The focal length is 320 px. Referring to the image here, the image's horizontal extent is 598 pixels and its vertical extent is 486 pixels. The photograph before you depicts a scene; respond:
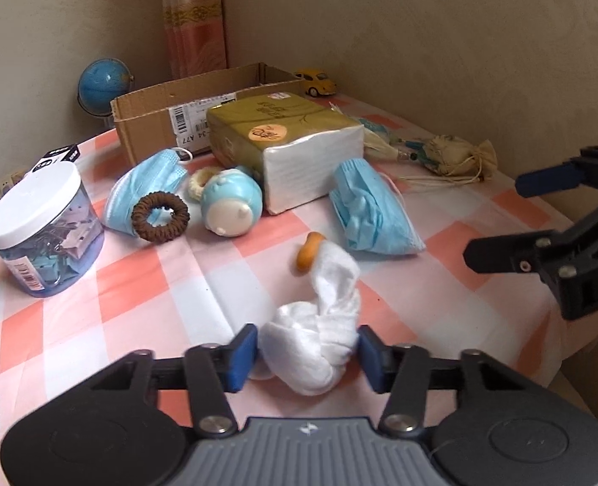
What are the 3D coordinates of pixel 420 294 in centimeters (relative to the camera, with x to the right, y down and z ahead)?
(7.7, 3.2, 18.7)

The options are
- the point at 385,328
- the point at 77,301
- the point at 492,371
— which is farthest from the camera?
the point at 77,301

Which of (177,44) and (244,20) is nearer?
(244,20)

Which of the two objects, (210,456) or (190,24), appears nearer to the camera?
(210,456)

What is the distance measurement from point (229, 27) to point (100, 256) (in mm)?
841

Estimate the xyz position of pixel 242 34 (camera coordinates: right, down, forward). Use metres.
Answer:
(-0.157, -0.573, 0.718)

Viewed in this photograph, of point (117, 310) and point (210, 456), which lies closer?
point (210, 456)

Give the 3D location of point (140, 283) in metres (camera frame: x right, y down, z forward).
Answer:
(-0.113, 0.028, 0.203)

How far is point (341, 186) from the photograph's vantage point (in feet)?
0.796

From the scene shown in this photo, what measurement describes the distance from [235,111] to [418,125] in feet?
0.882

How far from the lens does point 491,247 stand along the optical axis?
0.430ft

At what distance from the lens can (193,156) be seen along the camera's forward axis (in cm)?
33.7

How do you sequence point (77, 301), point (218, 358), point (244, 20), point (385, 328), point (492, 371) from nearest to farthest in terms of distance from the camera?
1. point (492, 371)
2. point (218, 358)
3. point (385, 328)
4. point (77, 301)
5. point (244, 20)

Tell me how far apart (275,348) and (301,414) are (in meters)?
0.040

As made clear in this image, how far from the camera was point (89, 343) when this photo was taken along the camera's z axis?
166mm

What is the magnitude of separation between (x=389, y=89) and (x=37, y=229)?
1.532 ft

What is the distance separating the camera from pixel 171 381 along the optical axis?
0.088m

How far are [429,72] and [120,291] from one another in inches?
16.86

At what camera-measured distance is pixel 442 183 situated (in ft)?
0.929

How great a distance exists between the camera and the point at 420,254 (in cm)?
21.3

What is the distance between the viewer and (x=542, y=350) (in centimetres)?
15.0

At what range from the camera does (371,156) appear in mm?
322

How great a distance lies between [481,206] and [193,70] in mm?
868
